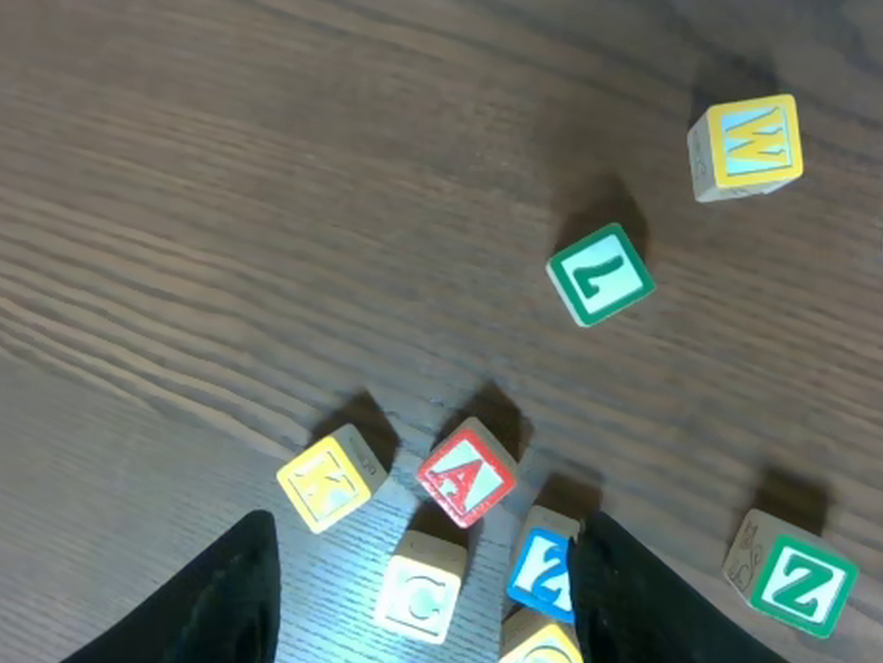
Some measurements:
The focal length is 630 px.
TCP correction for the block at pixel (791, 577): 5.3 inches to the right, 4.2 inches down
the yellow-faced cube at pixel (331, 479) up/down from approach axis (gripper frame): 3.7 inches down
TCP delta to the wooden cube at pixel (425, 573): 0.1 inches to the right, 4.8 inches down, 4.2 inches forward
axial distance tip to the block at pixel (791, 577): 3.5 inches
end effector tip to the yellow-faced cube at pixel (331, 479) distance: 6.4 inches
